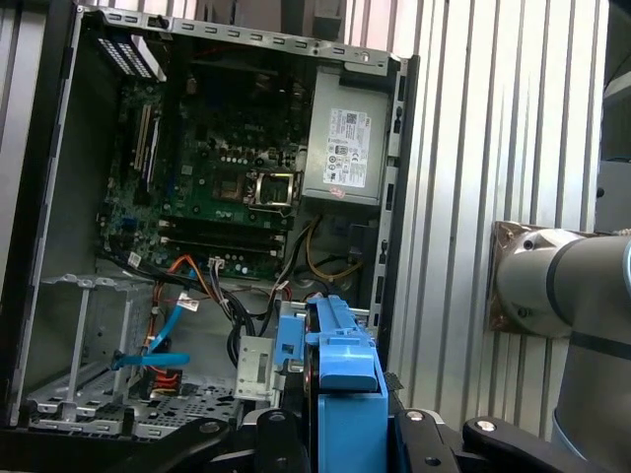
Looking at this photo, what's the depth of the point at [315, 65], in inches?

The camera is 15.9 inches from the point at [315, 65].

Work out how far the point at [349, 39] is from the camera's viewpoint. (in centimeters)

Somewhere near 56.8 centimeters.

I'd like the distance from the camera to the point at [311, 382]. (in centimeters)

I'd estimate 13.1 centimeters.

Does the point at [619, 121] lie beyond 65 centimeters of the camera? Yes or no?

yes

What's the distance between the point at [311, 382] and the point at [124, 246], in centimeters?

44.6 centimeters

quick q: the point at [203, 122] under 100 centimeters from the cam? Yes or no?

yes

